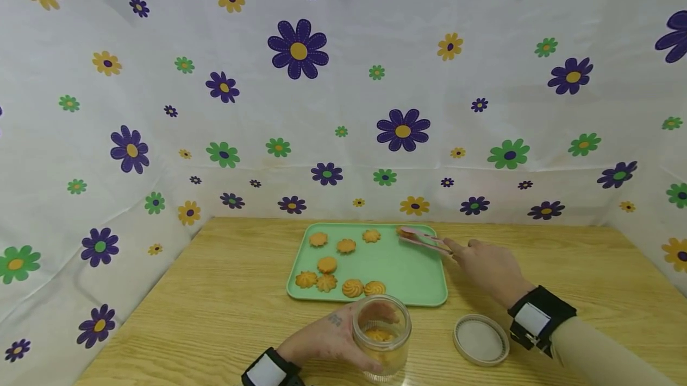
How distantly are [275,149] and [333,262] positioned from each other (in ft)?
0.954

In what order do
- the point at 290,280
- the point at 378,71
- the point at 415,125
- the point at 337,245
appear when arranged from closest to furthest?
the point at 378,71 → the point at 415,125 → the point at 290,280 → the point at 337,245

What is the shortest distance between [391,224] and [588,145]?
1.368 ft

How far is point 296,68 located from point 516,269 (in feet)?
1.668

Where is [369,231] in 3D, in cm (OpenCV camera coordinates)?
(6.2, 10.2, 65.5)

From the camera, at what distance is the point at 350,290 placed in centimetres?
52.3

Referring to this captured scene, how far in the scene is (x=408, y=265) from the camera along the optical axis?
56.0cm

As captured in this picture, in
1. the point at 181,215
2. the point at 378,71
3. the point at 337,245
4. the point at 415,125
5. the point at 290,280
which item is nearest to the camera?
the point at 378,71

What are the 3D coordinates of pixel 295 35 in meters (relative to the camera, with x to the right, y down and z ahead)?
(-0.075, -0.275, 0.439)

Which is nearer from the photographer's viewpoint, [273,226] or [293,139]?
[293,139]

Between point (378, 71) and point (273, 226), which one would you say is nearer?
point (378, 71)

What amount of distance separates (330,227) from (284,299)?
0.208 metres

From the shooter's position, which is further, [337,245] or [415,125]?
[337,245]

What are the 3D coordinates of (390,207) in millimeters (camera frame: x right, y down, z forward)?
(113, 38, 661)

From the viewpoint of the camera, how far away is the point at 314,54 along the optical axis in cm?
45.5

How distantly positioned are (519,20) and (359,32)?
0.234m

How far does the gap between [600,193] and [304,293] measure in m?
0.640

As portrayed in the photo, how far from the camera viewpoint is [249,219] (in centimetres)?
75.0

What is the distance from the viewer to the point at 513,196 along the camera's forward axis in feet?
1.914

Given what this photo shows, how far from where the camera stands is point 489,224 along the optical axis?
25.44 inches

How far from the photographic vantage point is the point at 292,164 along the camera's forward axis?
61.7 centimetres

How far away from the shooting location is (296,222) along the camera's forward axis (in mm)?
734

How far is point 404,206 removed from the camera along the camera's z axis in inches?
25.81
